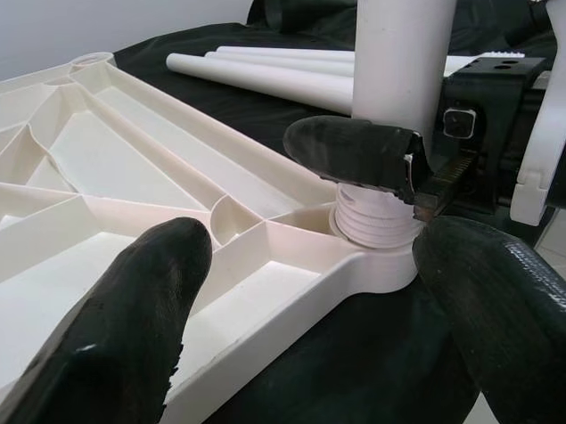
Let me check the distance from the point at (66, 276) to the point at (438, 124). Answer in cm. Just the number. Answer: 21.3
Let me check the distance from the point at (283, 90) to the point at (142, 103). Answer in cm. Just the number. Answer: 14.9
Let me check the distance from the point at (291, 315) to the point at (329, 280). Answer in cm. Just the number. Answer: 2.4
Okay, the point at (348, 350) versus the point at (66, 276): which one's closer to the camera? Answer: point at (348, 350)
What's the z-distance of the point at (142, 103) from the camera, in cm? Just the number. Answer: 37.6
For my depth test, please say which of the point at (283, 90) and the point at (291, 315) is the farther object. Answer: point at (283, 90)
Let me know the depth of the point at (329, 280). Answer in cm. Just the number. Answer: 16.9
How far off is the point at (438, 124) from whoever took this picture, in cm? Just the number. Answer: 15.0
